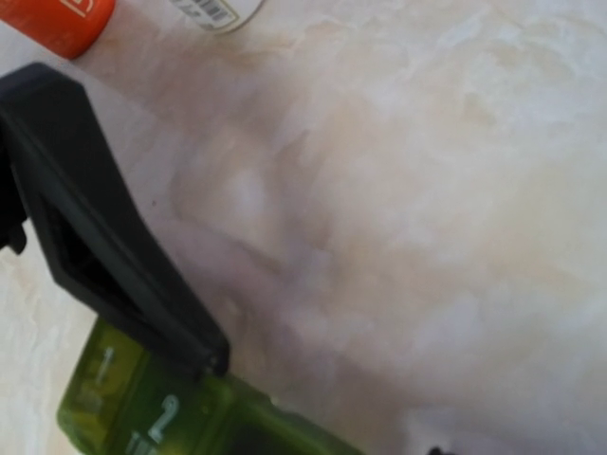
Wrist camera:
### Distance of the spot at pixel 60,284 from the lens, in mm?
Approx. 140 mm

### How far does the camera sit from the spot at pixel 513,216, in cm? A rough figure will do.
Approx. 11 cm

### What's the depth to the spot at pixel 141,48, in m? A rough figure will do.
Approx. 0.23 m

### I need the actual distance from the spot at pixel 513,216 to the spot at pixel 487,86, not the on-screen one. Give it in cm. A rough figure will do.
Approx. 4 cm

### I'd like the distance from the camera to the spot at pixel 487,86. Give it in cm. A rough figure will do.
Approx. 12 cm

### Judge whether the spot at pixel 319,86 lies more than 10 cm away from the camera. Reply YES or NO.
YES

